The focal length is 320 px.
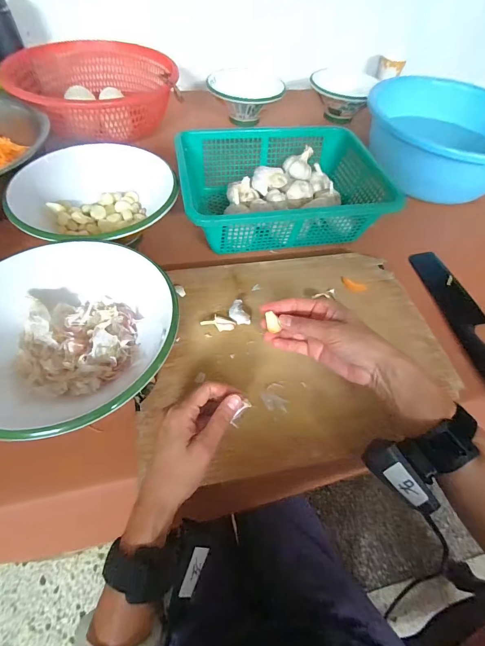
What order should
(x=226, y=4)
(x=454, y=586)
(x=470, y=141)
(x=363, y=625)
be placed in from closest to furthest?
(x=363, y=625) < (x=470, y=141) < (x=454, y=586) < (x=226, y=4)

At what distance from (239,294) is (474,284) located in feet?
2.76

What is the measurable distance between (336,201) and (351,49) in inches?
41.52

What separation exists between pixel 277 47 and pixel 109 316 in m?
1.44

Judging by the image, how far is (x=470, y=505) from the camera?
27.8cm

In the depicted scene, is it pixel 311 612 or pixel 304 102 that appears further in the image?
pixel 304 102

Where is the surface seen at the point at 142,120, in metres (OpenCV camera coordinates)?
(-0.222, -0.449, 0.706)

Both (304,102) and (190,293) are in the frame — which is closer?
(190,293)

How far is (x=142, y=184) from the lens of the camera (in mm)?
570

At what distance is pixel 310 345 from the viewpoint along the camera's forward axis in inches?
14.41

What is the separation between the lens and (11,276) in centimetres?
38.1

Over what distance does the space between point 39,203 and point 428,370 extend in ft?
1.98

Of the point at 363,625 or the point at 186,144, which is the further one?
the point at 186,144

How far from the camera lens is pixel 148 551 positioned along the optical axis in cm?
26.7

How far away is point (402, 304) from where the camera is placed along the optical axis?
1.513ft

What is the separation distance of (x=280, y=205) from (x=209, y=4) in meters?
1.21

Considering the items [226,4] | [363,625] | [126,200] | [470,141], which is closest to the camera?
[363,625]

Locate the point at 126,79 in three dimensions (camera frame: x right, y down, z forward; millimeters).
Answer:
(-267, -563, 736)

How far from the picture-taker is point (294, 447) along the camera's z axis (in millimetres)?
350

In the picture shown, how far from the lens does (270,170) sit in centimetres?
54.9

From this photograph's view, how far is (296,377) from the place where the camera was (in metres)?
0.39

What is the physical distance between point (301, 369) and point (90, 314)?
0.900 ft

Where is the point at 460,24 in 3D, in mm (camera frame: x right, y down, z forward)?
(742, -1018, 1087)
